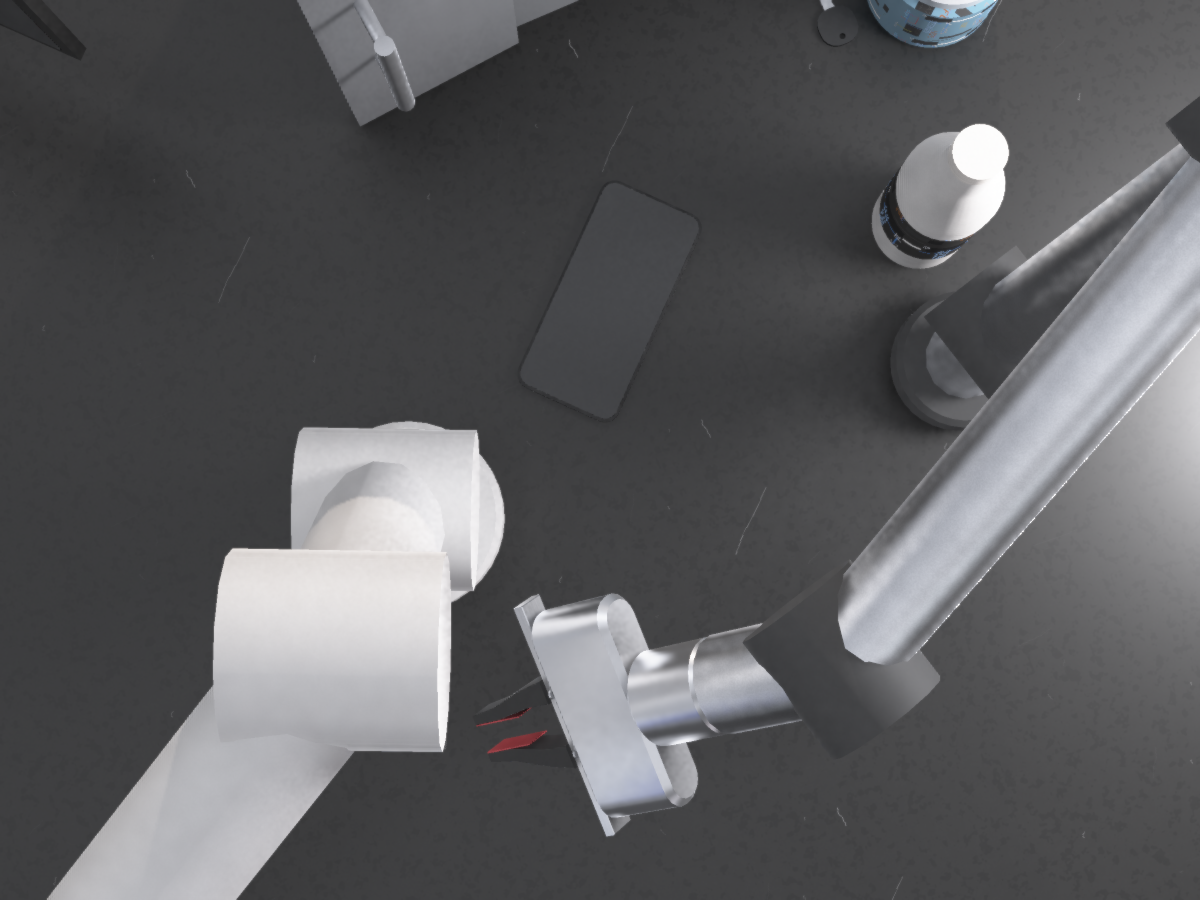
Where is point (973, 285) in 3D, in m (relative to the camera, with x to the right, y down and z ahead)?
(0.203, -0.089, 1.229)

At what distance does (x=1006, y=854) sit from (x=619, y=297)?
0.426m

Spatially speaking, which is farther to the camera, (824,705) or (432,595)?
(824,705)

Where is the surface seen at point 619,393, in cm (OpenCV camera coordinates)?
(1.2, -3.6, 143.0)

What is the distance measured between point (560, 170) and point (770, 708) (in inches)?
19.01

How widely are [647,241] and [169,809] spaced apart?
55.9 cm

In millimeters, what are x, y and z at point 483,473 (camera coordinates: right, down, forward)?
(-72, 15, 1400)

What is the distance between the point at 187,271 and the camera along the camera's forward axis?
4.731 ft

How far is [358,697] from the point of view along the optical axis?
3.237ft

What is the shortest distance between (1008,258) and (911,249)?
0.152 m

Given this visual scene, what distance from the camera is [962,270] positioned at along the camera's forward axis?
1.444m

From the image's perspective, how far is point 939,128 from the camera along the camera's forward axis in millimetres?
1449

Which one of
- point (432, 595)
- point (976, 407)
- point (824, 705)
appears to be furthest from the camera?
point (976, 407)

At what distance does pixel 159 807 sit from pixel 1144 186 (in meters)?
0.521

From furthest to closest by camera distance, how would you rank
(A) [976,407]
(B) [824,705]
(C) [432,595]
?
(A) [976,407] > (B) [824,705] > (C) [432,595]

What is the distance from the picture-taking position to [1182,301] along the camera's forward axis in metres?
0.939

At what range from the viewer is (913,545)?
102.4 centimetres

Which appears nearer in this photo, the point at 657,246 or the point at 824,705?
the point at 824,705

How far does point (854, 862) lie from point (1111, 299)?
571 millimetres

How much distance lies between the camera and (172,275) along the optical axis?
1.442 m

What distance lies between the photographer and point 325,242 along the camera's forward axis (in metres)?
1.443

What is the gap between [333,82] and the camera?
1.450 m

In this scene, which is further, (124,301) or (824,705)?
(124,301)
